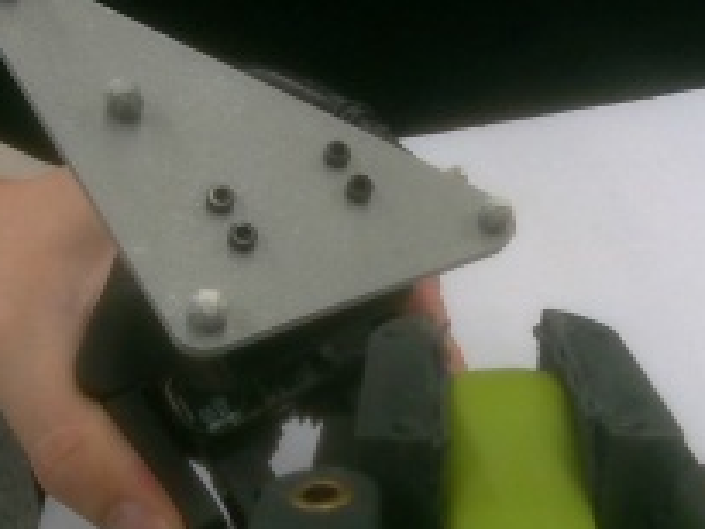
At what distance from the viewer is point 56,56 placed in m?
0.118

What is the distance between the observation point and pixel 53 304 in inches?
6.59

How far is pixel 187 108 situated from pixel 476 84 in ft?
2.801

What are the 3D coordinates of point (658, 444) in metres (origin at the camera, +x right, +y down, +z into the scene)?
(0.032, 0.019, 0.073)

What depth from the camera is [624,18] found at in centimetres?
96.0

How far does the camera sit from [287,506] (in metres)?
0.068

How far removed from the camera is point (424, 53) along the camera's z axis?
0.887m

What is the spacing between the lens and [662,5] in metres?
0.967

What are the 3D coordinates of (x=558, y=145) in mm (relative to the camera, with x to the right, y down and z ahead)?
(135, -77, 481)

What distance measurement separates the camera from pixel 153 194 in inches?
4.55

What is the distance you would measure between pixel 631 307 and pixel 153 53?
11.19 inches

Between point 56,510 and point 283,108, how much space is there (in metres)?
0.240

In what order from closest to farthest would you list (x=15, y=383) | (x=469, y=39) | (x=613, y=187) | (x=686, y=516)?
(x=686, y=516) < (x=15, y=383) < (x=613, y=187) < (x=469, y=39)

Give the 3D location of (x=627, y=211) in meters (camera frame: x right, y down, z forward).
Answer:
(0.156, -0.030, 0.412)

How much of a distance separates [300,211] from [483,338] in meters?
0.239

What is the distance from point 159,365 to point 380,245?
6.2 cm

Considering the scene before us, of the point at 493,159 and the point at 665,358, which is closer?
the point at 665,358

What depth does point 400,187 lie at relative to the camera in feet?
0.410

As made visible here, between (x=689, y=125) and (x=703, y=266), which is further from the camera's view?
(x=689, y=125)

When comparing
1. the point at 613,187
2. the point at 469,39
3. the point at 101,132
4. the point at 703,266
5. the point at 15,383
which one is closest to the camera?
the point at 101,132

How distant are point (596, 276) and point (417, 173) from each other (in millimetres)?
268

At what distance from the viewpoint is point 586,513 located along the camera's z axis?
75 mm
